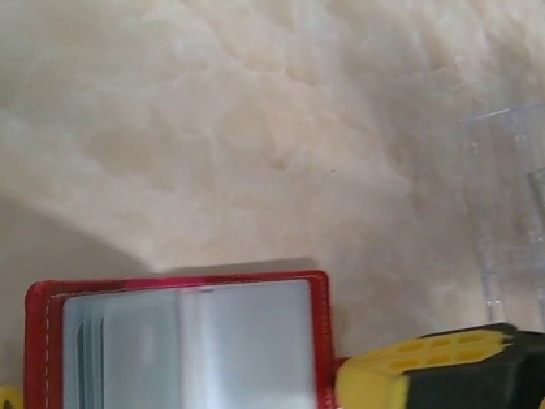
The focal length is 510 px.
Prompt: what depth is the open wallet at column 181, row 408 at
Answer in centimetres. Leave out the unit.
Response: 16.6

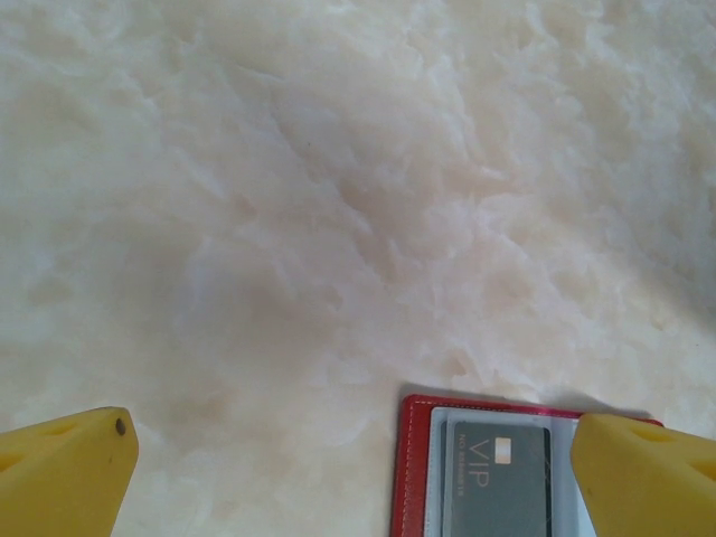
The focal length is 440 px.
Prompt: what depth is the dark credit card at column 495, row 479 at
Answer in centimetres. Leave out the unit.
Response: 19.6

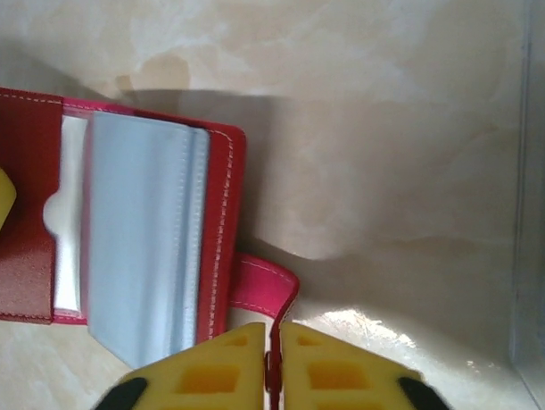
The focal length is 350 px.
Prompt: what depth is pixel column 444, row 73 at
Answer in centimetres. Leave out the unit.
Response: 8.9

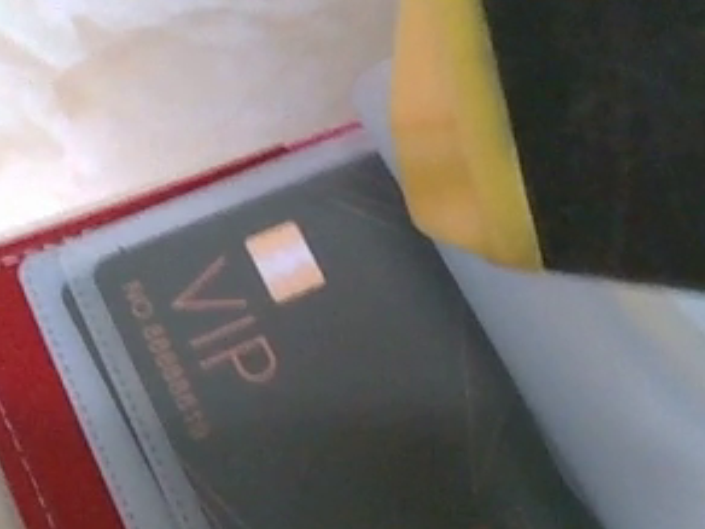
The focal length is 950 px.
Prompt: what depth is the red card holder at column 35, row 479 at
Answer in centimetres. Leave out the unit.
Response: 13.5

